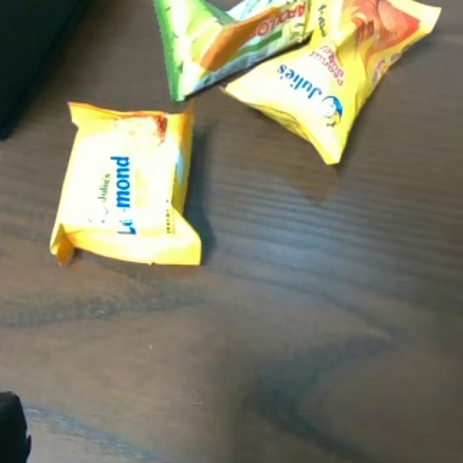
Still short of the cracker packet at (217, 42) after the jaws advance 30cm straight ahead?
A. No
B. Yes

A.

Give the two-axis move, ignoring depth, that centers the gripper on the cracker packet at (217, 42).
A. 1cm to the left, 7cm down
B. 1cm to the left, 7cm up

B.

